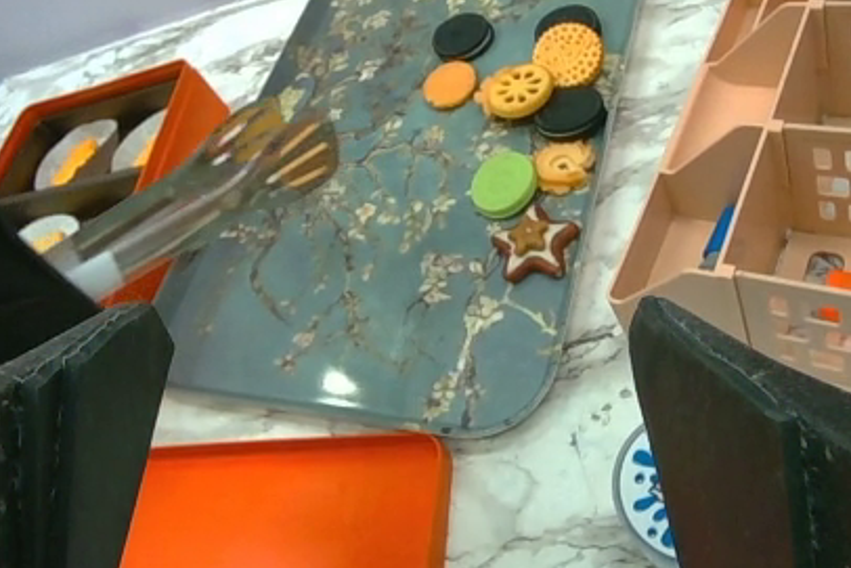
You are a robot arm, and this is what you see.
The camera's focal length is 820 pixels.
If you push the orange cookie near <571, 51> toward the centre of the photo, on which side of it are you, right or left?
Answer:
right
Panning which way, right or left, would carry the orange box near <170, 86> out of view before it ever reaches the centre?
Answer:
right
Starting from the centre of the picture, which direction leads toward the orange box near <170, 86>, right or left?
Answer:
left
